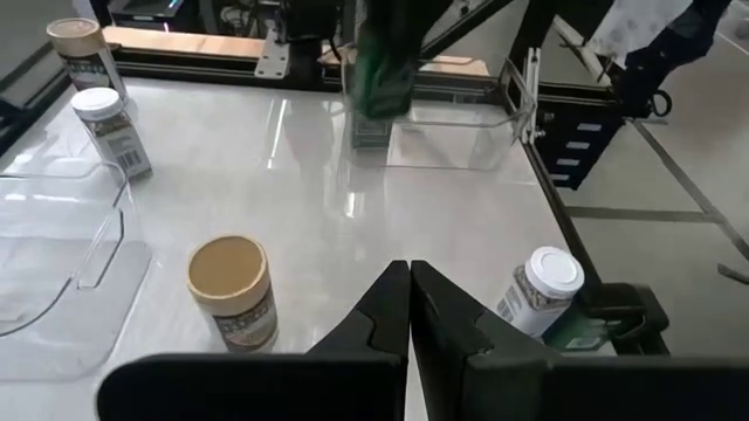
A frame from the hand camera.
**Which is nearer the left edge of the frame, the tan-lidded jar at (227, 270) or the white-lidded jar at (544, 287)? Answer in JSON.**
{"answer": "the tan-lidded jar"}

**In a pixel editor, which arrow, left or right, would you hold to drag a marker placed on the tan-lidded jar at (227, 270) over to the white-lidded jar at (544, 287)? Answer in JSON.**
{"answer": "right"}

